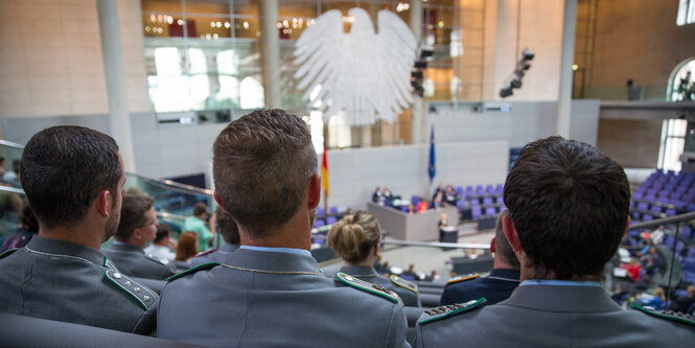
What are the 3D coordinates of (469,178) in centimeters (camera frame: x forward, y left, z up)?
(1463, -445, -15)

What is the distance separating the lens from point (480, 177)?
14.7 meters

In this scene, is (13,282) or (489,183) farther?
(489,183)

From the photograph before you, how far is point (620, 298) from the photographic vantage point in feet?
14.4

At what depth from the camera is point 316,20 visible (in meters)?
12.8

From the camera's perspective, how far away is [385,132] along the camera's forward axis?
50.6ft

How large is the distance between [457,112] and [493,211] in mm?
4633

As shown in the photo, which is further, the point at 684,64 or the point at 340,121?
the point at 340,121

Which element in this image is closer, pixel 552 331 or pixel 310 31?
pixel 552 331

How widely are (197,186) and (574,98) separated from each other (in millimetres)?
15434

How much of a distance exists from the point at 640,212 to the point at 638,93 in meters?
5.93

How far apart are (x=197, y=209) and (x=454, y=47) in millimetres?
13402

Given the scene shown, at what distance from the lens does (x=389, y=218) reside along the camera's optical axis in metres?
11.2

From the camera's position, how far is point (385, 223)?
11461 mm

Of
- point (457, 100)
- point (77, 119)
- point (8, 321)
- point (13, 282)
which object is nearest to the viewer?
point (8, 321)

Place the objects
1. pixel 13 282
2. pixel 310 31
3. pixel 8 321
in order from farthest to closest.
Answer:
pixel 310 31 → pixel 13 282 → pixel 8 321

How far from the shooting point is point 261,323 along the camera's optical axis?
761 mm

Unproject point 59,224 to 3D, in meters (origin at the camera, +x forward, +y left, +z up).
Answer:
(1.14, 0.82, -0.14)

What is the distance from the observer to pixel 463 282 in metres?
1.63

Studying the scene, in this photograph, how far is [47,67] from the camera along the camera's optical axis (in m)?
10.4

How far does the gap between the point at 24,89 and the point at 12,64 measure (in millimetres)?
627

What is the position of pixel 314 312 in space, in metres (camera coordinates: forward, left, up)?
(0.78, 0.06, -0.27)

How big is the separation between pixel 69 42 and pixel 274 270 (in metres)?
12.6
